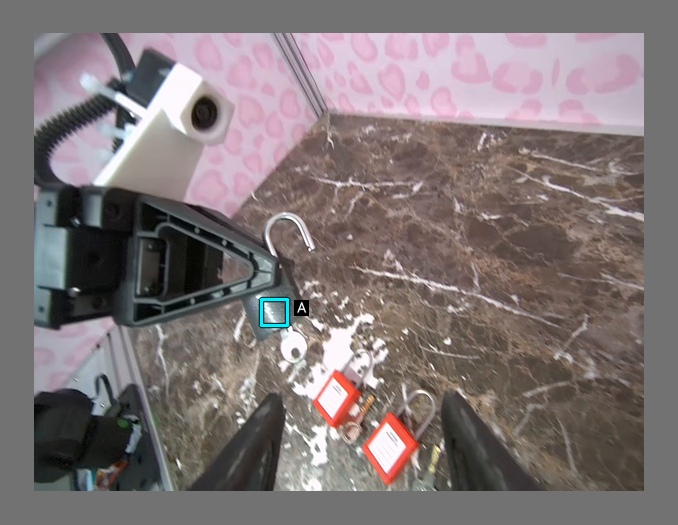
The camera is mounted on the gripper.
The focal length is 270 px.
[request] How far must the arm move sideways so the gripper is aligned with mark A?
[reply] 0.046 metres left
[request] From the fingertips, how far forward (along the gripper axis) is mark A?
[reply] ~0.056 metres
